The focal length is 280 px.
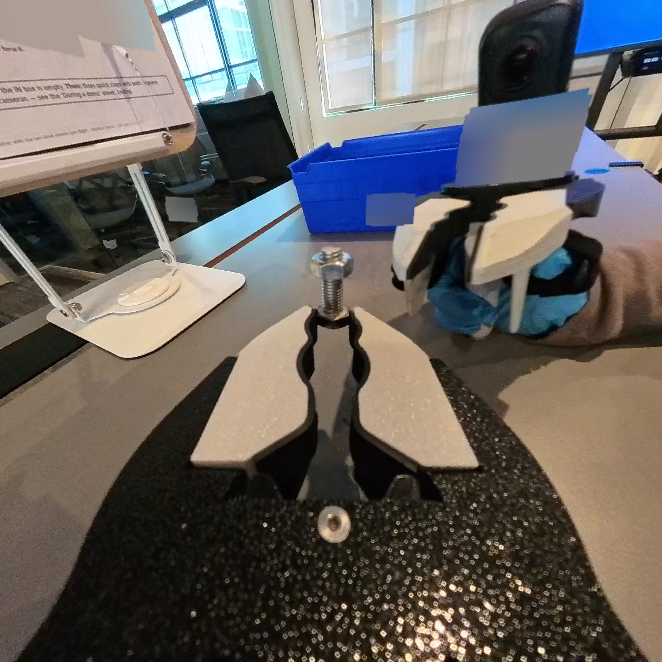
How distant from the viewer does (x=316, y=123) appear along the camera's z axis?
12.661ft

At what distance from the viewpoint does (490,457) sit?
0.213ft

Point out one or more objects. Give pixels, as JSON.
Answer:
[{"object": "grey tabletop", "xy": [537, 448]}]

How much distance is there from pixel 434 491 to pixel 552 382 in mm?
184

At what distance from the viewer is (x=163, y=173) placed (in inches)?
117.38

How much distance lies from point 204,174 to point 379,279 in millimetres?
3648

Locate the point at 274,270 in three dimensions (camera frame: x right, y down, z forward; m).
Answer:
(-0.078, -0.083, 0.380)

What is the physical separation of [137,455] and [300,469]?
0.129ft

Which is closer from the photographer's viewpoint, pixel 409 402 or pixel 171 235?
pixel 409 402

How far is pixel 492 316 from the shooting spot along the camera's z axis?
0.636 ft

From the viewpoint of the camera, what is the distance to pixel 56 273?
264.7cm

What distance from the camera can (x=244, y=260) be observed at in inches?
16.47

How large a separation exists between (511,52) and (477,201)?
7.4cm

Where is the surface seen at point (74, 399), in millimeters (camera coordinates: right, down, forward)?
(-221, 59, 239)

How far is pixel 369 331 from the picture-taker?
0.109m

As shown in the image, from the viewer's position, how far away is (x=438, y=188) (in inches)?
14.29

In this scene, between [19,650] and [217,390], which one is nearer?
[217,390]

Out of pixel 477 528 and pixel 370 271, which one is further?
pixel 370 271
